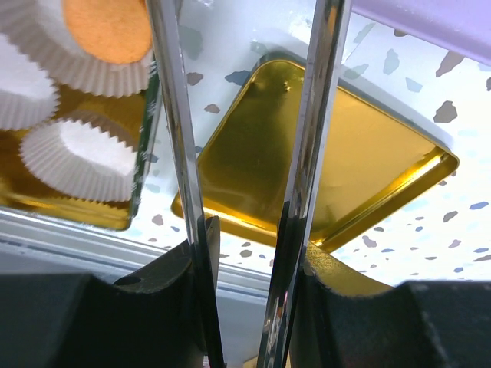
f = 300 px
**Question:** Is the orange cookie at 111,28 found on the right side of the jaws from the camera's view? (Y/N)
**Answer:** N

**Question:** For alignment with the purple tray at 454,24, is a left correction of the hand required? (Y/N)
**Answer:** N

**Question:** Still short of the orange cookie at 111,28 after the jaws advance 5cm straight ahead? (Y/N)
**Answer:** Y

